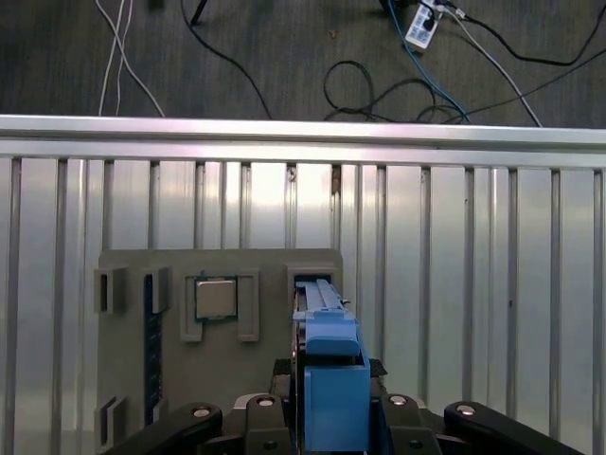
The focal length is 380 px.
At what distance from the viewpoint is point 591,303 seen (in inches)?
13.24

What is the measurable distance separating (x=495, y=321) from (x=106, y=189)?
366 mm

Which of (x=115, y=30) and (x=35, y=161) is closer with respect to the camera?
(x=35, y=161)

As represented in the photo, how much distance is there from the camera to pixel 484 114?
3.919ft

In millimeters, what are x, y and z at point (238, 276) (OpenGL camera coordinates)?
(-52, -37, -313)

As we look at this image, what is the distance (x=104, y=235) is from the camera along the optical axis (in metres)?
0.33

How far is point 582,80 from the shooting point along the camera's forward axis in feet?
3.98

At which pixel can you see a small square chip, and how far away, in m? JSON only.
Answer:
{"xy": [217, 300], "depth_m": 0.309}

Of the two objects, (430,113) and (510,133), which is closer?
(510,133)

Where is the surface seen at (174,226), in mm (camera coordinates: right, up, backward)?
(-110, 5, -328)

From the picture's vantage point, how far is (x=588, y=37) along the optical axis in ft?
3.99

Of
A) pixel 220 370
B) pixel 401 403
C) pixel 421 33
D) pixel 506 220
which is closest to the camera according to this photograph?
pixel 401 403

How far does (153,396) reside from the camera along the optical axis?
0.986 feet

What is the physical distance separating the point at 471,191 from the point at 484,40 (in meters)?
1.13

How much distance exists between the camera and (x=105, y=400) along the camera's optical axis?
1.035 ft

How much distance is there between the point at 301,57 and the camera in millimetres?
1181

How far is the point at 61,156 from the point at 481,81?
124.5cm

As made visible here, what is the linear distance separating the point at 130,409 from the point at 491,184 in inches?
14.60
